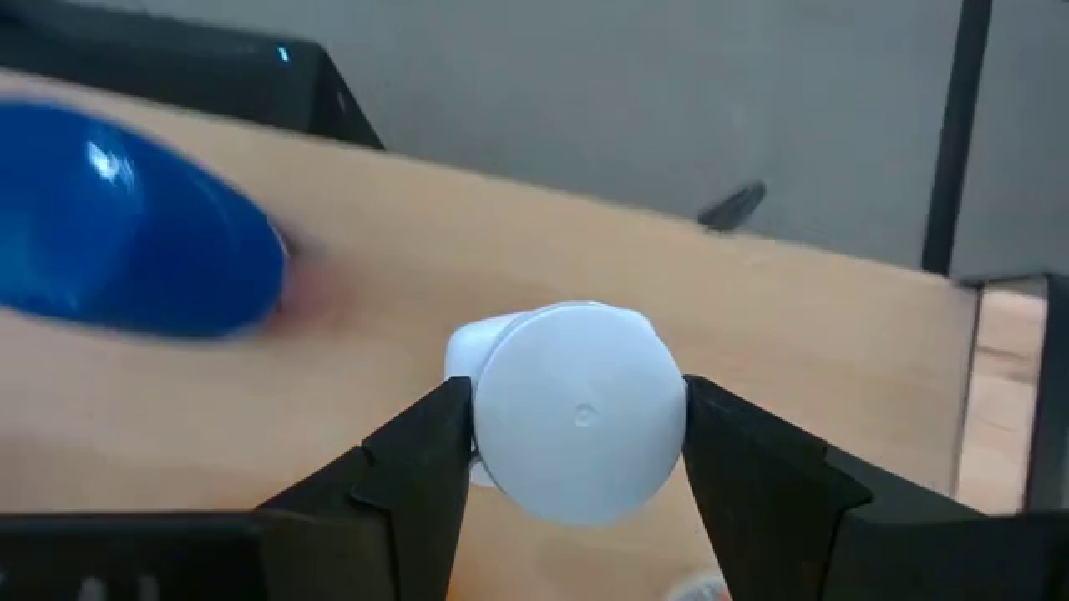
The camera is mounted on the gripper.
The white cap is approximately 4 centimetres in width.
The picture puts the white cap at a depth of 10 centimetres.
